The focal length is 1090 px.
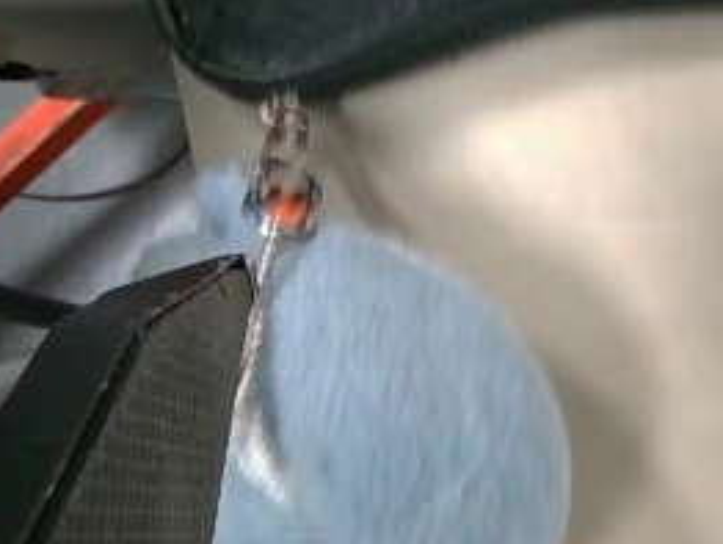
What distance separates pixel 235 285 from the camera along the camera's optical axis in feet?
0.341

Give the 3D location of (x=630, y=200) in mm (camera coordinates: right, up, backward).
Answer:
(57, 15, -227)

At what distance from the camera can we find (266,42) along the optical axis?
229mm

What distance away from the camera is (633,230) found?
0.738ft

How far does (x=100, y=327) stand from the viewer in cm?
8.4

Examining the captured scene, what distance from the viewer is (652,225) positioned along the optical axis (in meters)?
0.224

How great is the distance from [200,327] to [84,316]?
0.010 meters

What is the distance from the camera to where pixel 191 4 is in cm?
23.5

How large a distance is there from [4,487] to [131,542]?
11mm

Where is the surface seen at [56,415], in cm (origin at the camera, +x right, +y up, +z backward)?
(-1.9, -0.9, -7.4)

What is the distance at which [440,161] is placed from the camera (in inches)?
9.45

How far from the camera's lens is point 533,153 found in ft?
0.770

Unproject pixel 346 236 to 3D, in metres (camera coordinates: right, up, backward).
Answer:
(-0.002, 0.007, -0.206)

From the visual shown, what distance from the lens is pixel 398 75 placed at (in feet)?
0.812
